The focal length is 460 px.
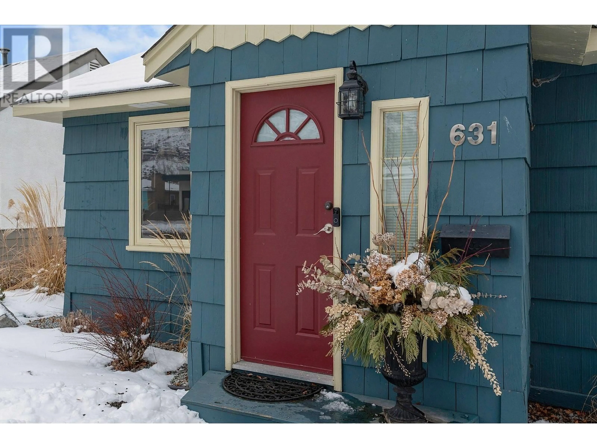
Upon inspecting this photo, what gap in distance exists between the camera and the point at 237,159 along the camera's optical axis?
129 inches

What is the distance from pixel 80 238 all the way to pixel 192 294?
252 cm

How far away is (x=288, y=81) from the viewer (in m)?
3.06

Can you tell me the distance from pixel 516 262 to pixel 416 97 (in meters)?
1.09

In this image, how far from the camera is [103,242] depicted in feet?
16.9

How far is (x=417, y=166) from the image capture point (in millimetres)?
2777

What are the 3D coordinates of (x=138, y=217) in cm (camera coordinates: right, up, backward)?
(-169, 7, -491)

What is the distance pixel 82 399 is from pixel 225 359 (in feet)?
3.05

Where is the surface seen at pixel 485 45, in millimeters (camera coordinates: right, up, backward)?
(1041, 994, -2586)

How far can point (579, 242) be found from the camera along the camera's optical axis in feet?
10.8

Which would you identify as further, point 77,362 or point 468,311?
point 77,362

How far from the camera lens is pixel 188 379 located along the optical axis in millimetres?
3473

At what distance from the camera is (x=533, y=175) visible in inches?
134

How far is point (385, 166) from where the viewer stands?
9.37 ft

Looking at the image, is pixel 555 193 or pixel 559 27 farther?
pixel 555 193

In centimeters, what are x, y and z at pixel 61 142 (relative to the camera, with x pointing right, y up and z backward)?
(-464, 159, -909)

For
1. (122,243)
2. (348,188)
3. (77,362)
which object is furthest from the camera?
(122,243)

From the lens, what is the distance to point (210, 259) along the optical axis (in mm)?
3361

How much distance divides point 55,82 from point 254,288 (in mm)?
4365

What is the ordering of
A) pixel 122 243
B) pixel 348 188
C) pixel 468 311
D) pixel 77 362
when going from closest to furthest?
pixel 468 311
pixel 348 188
pixel 77 362
pixel 122 243

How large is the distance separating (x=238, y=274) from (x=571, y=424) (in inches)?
86.7

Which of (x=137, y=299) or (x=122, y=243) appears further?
(x=122, y=243)

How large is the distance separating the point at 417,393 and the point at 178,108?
344cm
